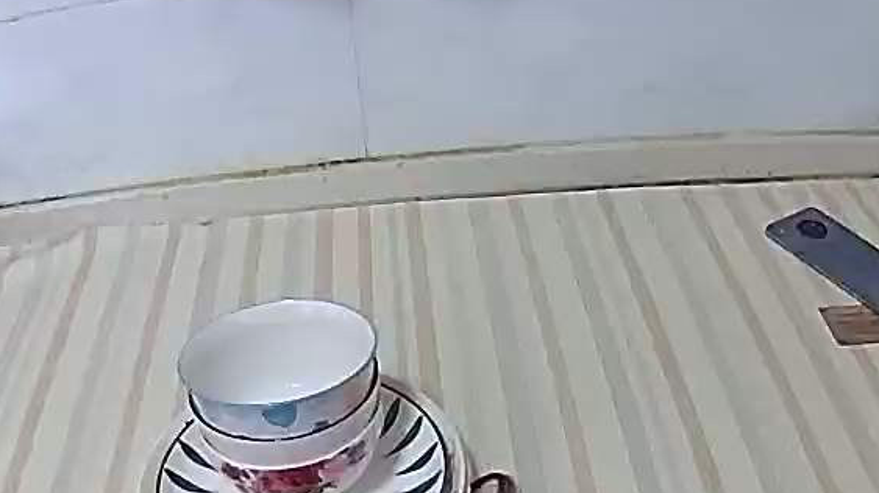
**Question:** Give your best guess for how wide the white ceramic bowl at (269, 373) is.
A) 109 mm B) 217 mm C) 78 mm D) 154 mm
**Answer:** A

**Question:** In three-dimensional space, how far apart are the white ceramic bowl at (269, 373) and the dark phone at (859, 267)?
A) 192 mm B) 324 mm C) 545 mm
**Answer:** C

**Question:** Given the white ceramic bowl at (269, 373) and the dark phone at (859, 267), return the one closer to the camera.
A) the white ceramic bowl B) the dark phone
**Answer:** A

